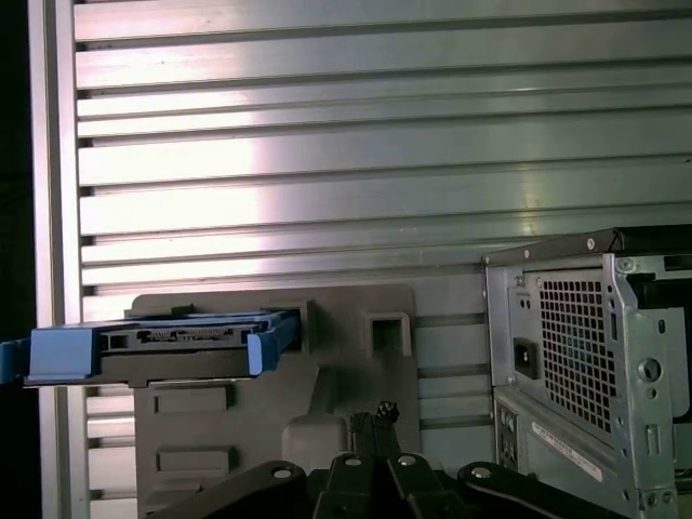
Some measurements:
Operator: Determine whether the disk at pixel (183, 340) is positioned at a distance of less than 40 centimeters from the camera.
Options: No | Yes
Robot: Yes
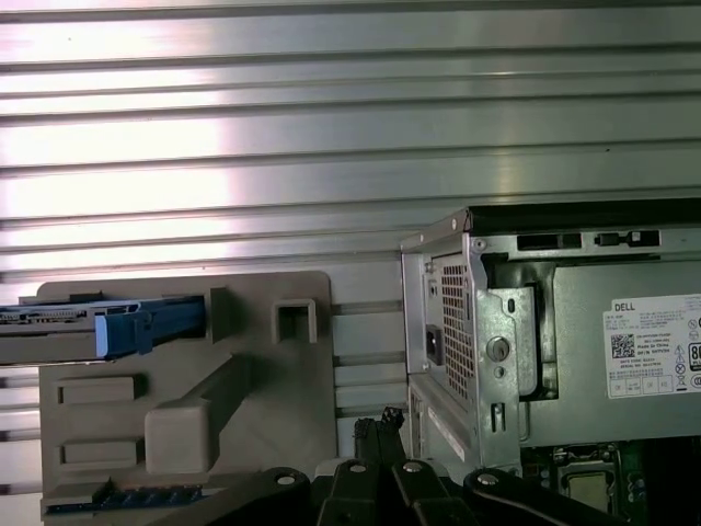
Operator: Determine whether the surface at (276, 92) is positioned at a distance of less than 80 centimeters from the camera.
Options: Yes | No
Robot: Yes
